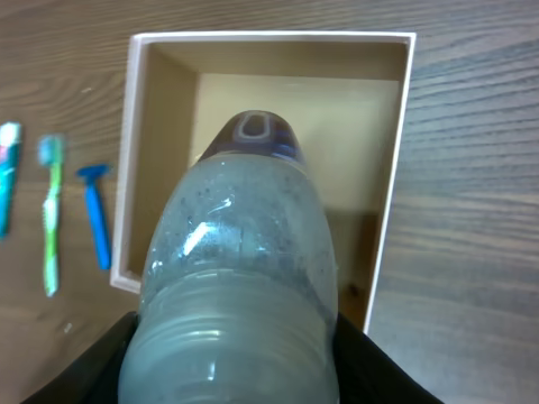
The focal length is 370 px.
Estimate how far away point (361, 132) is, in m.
0.313
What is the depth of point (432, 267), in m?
0.297
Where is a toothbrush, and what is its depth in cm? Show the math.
Pixel: (51, 147)
Opposite edges: (51, 135), (51, 296)
Size in the image = 296 − 135 = 161 px
True size ≈ 19.7 cm
Distance = focal length × true size / size in the image = 370 × 19.7 / 161 = 45.3 cm
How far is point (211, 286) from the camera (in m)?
0.073
